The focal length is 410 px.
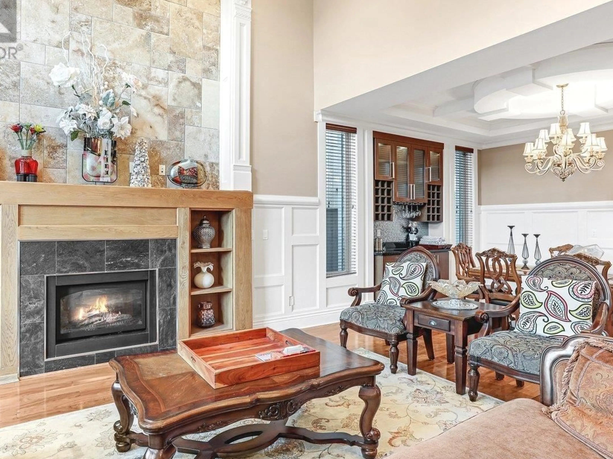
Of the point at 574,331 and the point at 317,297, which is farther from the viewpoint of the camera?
the point at 317,297

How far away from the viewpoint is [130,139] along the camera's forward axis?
156 inches

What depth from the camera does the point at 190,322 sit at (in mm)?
3937

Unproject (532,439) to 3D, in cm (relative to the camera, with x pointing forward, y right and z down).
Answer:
(144, 80, 75)

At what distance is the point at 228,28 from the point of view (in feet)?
14.5

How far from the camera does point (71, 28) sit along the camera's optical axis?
3.73 m

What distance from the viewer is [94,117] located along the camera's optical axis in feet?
11.6

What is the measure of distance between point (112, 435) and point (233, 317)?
1896 mm

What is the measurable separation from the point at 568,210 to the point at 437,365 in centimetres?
448

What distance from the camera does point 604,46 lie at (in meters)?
3.98

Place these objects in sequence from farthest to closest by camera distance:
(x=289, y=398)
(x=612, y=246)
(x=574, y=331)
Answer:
(x=612, y=246)
(x=574, y=331)
(x=289, y=398)

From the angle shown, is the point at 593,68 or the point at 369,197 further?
the point at 369,197

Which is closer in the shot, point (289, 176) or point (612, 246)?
point (289, 176)

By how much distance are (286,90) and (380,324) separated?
2.96 metres

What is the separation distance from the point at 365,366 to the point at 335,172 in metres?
3.61

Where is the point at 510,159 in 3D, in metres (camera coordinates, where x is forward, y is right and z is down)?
(7.24, 3.61, -1.24)

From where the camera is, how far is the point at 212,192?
4.01m

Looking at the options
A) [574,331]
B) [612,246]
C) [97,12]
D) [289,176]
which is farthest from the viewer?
[612,246]

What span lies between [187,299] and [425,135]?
4513 millimetres

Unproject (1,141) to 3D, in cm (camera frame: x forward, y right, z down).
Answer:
(342, -256, -74)

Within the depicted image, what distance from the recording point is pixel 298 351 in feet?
6.90

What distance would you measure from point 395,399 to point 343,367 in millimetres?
1003

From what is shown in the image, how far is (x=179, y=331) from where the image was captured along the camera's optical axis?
151 inches
